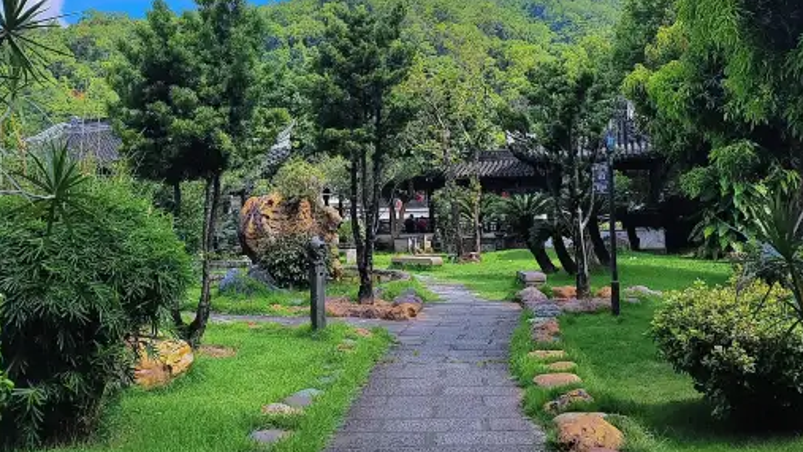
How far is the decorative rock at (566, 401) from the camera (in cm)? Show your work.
Opposite edges: (544, 406), (593, 398)
Actual size across the line of sight ≈ 37.3 cm
Size in pixels = √((593 - 544)² + (406 - 398)²) = 50 px
Focal length ≈ 900 px
Distance from the camera = focal length · actual size / size in pixels = 900 · 37.3 / 50 = 671.4 cm
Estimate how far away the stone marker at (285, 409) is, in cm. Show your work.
Opposite edges: (262, 409), (304, 409)
Actual size across the line of sight ≈ 30.6 cm
Size in pixels = 304 - 262 = 42 px
Distance from the camera = focal length · actual size / size in pixels = 900 · 30.6 / 42 = 655.7 cm
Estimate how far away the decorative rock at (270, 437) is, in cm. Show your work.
Opposite edges: (249, 436), (290, 431)
Actual size across the line of sight ≈ 27.3 cm
Size in pixels = √((290 - 249)² + (436 - 431)²) = 41 px
Distance from the camera = focal length · actual size / size in pixels = 900 · 27.3 / 41 = 599.3 cm
